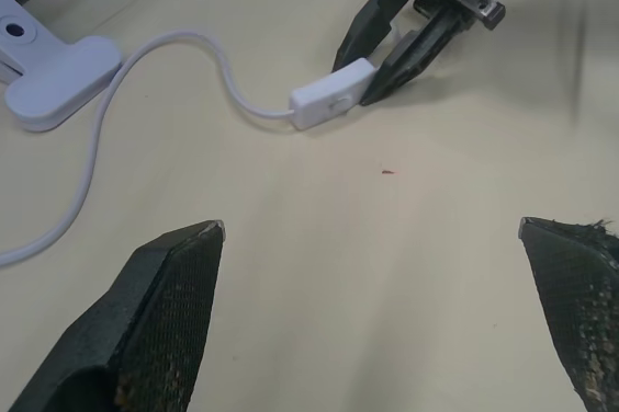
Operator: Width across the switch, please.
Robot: 2.4cm
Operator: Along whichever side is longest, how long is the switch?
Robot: 5.5cm
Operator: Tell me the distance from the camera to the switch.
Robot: 26.2cm
